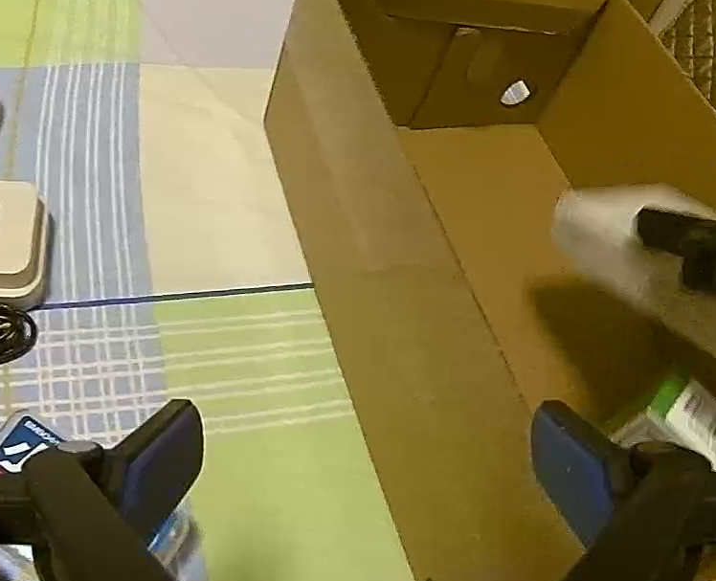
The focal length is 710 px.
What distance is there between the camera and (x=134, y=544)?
0.077 meters

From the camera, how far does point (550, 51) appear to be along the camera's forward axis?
44.2cm

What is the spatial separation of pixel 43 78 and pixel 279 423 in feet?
0.843

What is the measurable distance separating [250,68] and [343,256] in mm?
194

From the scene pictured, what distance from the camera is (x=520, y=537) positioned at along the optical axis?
219 millimetres

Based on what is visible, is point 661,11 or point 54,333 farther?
point 661,11

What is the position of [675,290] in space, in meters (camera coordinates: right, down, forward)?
(0.123, 0.001, 0.259)

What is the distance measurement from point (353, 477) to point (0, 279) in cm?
18.6

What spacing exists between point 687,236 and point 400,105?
0.260 meters

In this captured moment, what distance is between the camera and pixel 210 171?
15.68 inches

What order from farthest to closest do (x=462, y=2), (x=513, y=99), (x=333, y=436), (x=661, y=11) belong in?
(x=661, y=11) > (x=513, y=99) > (x=462, y=2) > (x=333, y=436)

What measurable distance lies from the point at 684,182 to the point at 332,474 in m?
0.259

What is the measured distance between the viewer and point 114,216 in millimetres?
362

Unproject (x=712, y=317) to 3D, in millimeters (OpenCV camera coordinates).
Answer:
(134, 12, 248)

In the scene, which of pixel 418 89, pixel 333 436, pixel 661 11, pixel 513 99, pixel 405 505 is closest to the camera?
pixel 405 505

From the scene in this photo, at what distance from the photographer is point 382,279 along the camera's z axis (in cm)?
29.0

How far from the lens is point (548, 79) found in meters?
0.468

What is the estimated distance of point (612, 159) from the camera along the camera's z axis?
44.3 centimetres

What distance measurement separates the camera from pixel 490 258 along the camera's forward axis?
42.4 centimetres

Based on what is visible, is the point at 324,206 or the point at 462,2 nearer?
the point at 324,206

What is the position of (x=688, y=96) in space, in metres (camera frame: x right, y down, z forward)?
(0.192, -0.111, 0.373)

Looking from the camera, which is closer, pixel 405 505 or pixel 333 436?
pixel 405 505

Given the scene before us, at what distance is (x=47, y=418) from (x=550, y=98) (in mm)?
388
